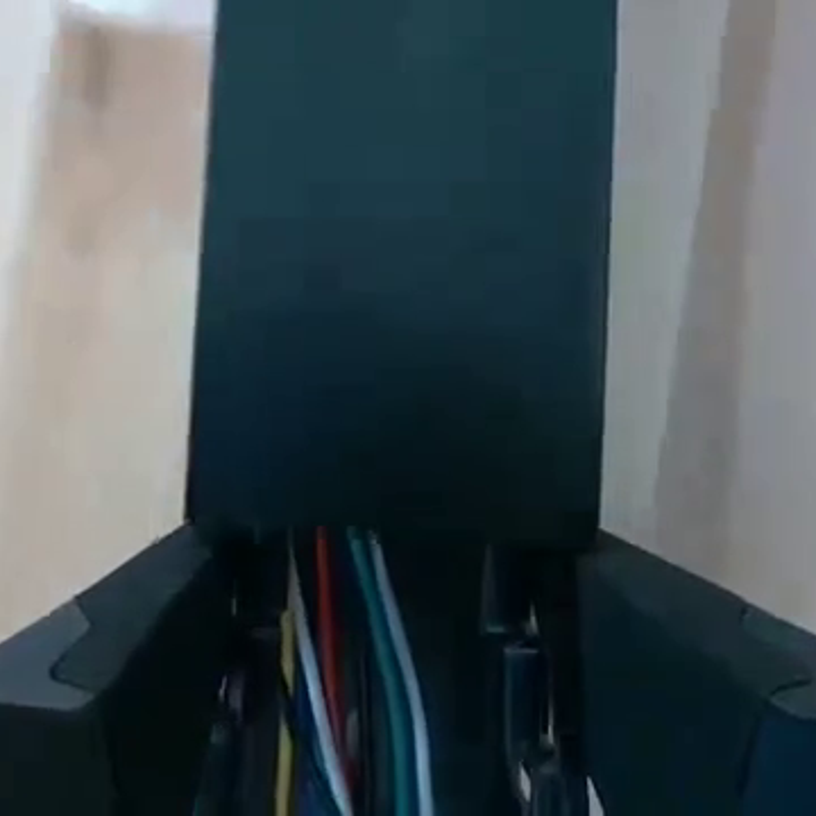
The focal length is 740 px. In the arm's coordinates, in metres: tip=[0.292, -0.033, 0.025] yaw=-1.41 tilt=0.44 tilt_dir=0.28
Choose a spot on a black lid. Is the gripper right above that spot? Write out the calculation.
Black lid: at (402, 350)
Going straight down, the gripper lands at: (377, 542)
Error right in the image: about 0.002 m
Error up in the image: about 0.024 m
Image right, in the arm's axes = (cos(yaw), sin(yaw)) = (cos(-1.41), sin(-1.41)) = (0.160, -0.987)
Image up, in the arm's axes = (-sin(yaw), cos(yaw)) = (0.987, 0.160)
Move = error right * image right + error up * image up = 0.002 * (0.160, -0.987) + 0.024 * (0.987, 0.160) = (0.024, 0.002) m
Goal = tip + move = (0.292, -0.033) + (0.024, 0.002) = (0.316, -0.031) m
Length of the move = sqrt(0.024^2 + 0.002^2) = 0.024 m
Lined up (within 0.02 m)? 0.024 >= 0.02, so no
